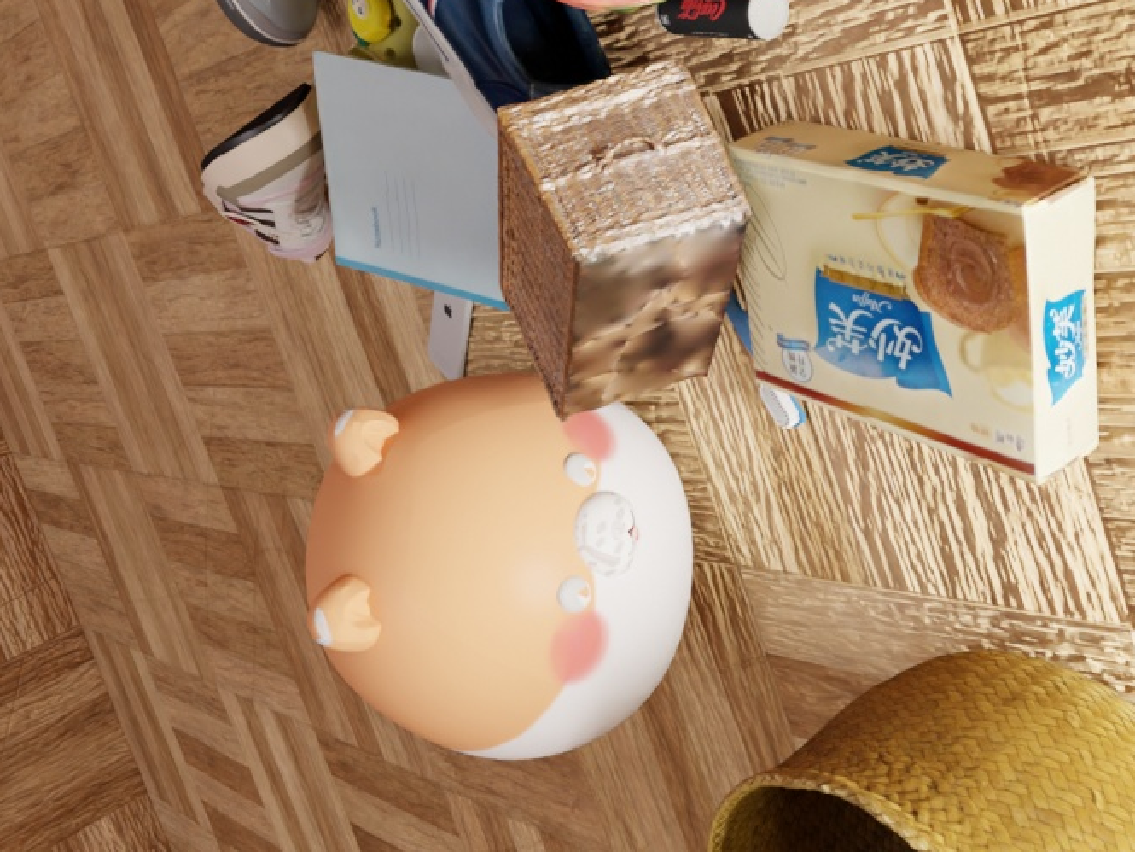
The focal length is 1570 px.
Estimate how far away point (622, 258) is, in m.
0.875
